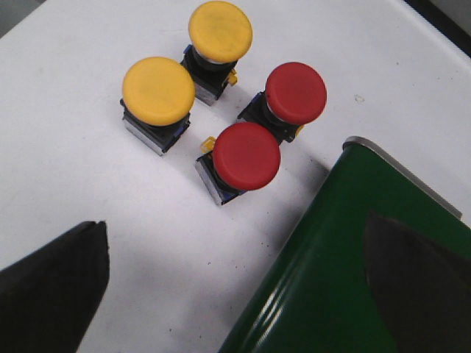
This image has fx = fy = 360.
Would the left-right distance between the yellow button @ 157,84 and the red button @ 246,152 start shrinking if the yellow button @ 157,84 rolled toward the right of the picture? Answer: Yes
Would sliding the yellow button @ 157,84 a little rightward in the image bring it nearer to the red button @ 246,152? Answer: Yes
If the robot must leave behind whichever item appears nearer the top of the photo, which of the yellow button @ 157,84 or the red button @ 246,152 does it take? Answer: The red button
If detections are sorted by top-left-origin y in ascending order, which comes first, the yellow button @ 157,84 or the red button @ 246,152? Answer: The yellow button
